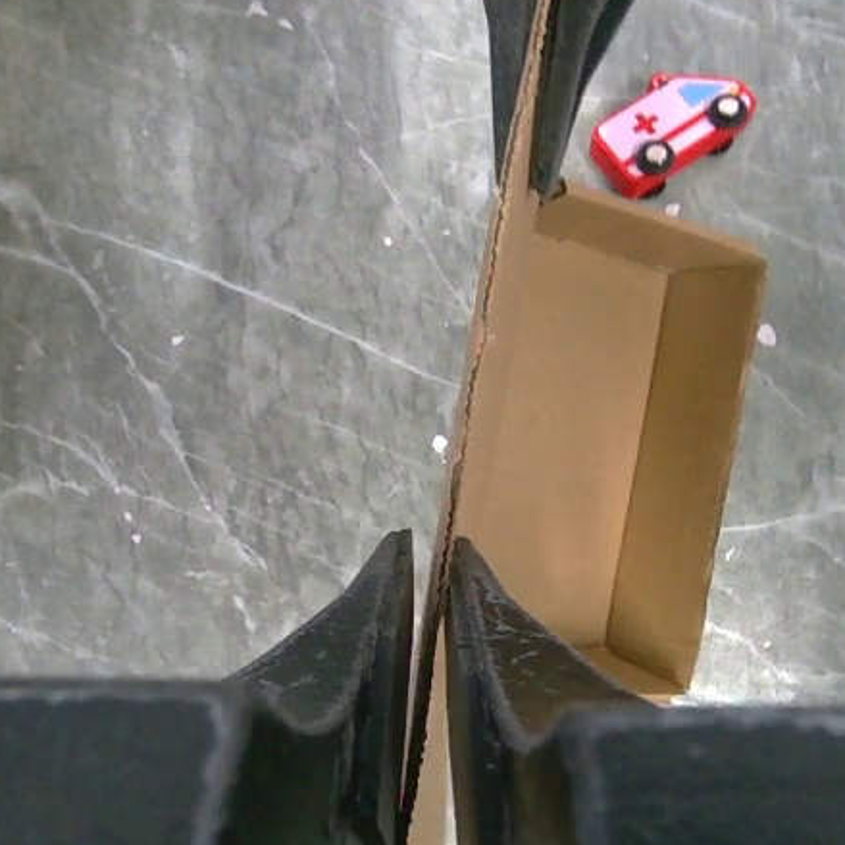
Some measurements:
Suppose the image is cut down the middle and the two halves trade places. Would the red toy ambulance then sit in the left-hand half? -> yes
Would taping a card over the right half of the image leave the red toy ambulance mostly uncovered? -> no
